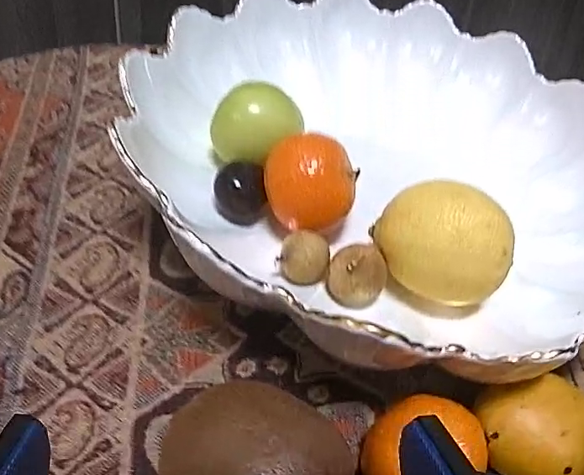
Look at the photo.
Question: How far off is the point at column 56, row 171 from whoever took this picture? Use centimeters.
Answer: 26.7 cm.

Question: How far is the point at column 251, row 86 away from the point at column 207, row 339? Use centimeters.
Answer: 12.7 cm or so.

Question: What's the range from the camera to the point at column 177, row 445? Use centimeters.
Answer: Estimated at 14.4 cm.

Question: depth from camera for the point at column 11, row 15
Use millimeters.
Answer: 418 mm or so.

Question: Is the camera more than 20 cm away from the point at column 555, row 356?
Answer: nope

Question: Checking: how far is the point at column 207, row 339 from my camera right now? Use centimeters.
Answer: Close to 21.2 cm.

